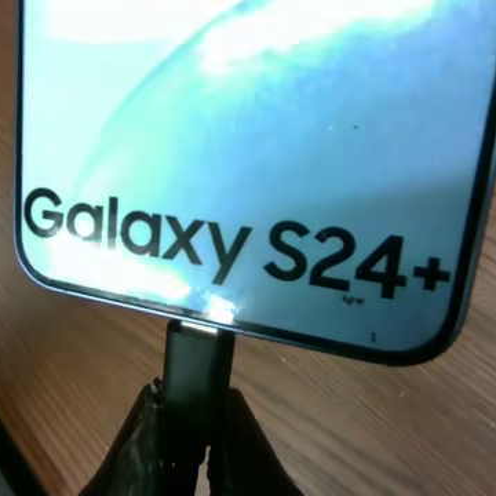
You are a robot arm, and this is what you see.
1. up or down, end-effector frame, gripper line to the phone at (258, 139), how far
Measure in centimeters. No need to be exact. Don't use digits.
up: six centimetres
